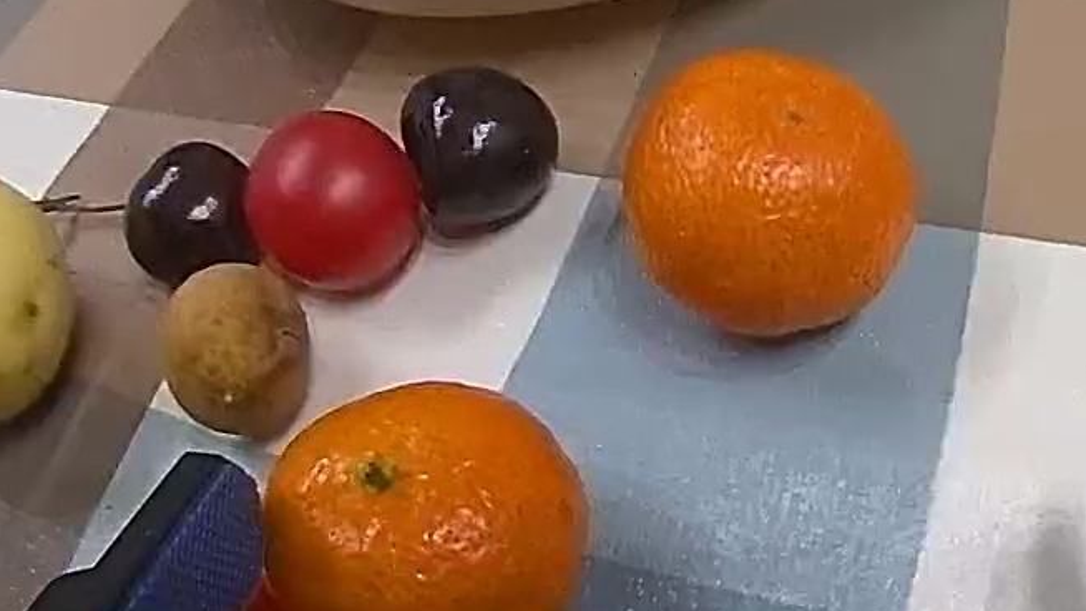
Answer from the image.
Input: If the red tomato at column 334, row 195 had been mistakenly moved to exactly where the orange at column 768, row 180 is, which way would it need to go back in the image, left or right?
[A] left
[B] right
Output: [A]
Input: Which half of the photo could you skip when looking for the small brownish fruit at column 233, row 322, right or left?
[A] left
[B] right
Output: [B]
Input: If you walked around to the far side and faced the camera, would the small brownish fruit at column 233, row 322 be on your left or right relative to the orange at column 768, row 180?
[A] left
[B] right
Output: [B]
Input: Would a person facing the camera need to reach to their right to get the red tomato at column 334, row 195?
[A] no
[B] yes
Output: [B]
